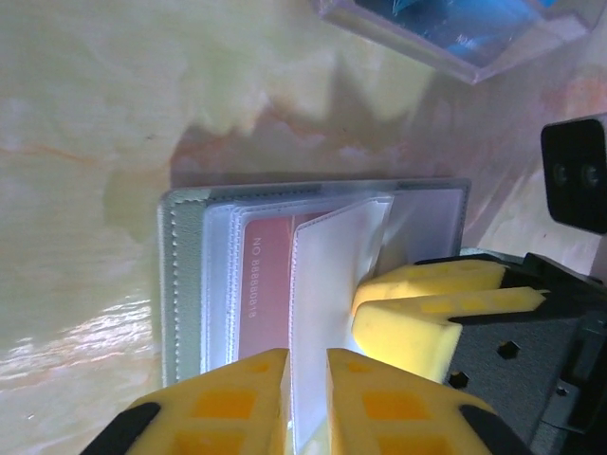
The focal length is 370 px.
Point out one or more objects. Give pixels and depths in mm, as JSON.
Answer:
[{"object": "red credit card", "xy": [267, 294], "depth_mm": 129}, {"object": "card holder", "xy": [179, 285], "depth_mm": 111}]

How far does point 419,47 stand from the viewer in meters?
0.148

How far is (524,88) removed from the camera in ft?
0.708

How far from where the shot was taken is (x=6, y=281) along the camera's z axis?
0.290ft

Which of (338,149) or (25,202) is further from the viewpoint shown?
(338,149)

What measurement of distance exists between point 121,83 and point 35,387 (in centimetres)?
8.3

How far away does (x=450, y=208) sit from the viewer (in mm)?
191

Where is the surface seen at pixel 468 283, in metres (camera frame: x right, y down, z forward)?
(0.069, 0.024, 0.156)

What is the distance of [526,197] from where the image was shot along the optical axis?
256 mm

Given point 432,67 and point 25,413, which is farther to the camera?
point 432,67

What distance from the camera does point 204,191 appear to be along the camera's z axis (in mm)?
109

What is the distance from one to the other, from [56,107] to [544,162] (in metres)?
0.177

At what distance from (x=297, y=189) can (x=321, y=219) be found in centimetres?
1.4

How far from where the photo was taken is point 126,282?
10.6cm

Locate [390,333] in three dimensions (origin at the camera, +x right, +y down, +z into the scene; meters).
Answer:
(0.030, 0.037, 0.130)

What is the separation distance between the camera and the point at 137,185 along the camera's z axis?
101mm

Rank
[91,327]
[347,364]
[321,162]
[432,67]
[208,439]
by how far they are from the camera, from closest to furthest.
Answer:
1. [208,439]
2. [347,364]
3. [91,327]
4. [321,162]
5. [432,67]

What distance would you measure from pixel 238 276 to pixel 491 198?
17.6 cm
